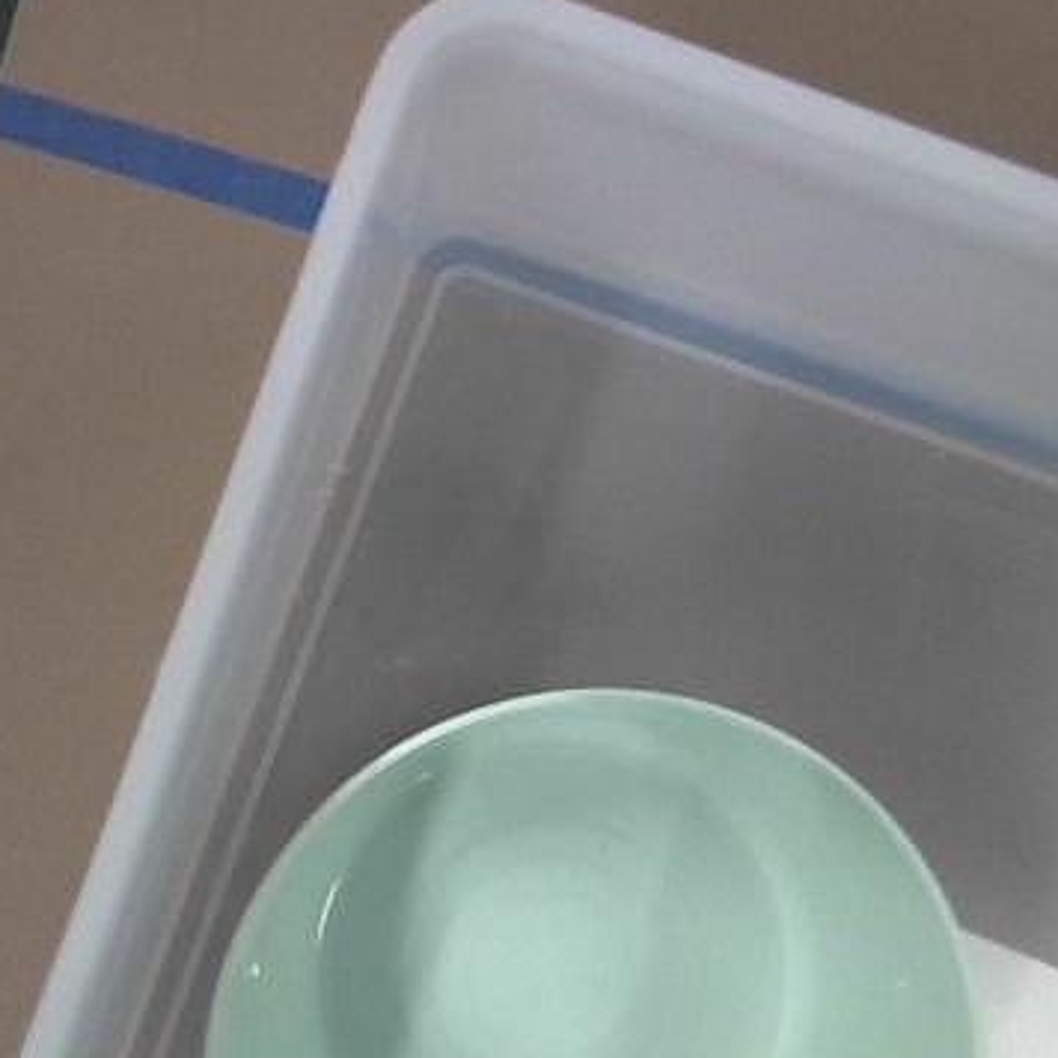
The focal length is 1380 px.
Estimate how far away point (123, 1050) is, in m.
0.25
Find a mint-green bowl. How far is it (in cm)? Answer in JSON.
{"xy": [578, 901], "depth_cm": 25.6}
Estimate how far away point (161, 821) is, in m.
0.17
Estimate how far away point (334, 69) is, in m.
0.26
